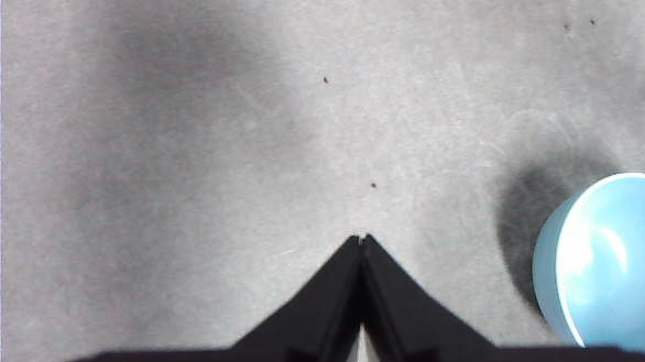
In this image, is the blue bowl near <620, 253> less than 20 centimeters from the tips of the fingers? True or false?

False.

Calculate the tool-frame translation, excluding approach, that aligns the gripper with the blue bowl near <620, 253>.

17.4 centimeters right and 11.1 centimeters down.

